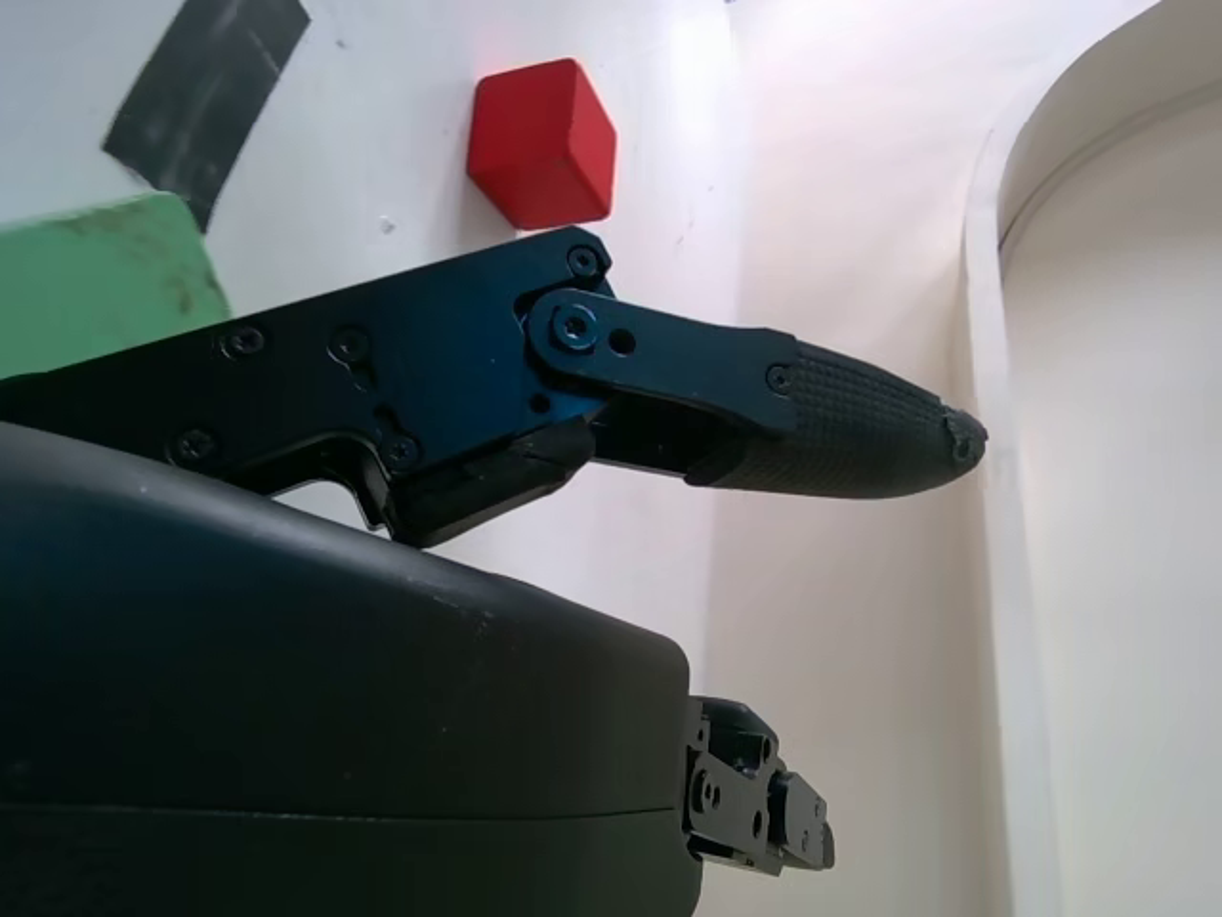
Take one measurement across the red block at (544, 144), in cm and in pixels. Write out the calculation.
Actual span ≈ 6.3 cm
Edge pixels: (470, 144), (615, 144)
Span in pixels = 615 - 470 = 145 px
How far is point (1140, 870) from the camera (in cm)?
55.0
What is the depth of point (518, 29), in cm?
35.0
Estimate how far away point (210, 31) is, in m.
0.189
